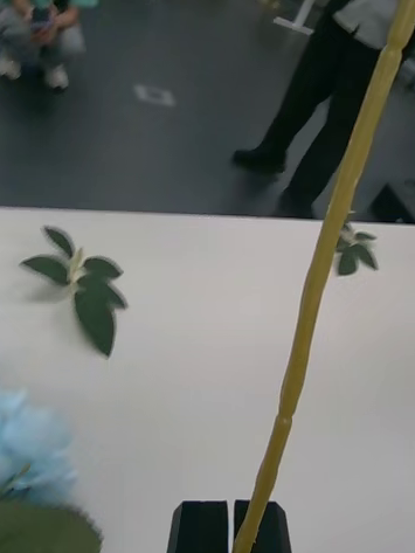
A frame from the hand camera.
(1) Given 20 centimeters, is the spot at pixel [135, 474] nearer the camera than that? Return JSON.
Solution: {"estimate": false}
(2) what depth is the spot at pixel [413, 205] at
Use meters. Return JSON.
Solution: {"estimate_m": 2.524}
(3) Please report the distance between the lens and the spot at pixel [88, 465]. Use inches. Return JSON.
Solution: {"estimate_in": 14.8}
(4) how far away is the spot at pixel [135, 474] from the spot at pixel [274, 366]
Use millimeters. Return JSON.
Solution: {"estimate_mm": 206}
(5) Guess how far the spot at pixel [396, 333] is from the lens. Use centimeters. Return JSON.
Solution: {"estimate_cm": 65.4}
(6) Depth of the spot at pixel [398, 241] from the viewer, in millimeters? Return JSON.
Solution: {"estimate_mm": 858}
